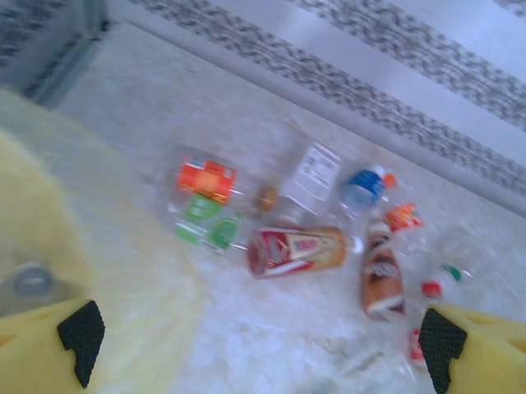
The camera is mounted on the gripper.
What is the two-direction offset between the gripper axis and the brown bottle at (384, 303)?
Right by 182 millimetres and down by 271 millimetres

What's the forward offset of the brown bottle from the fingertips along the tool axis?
About 288 millimetres

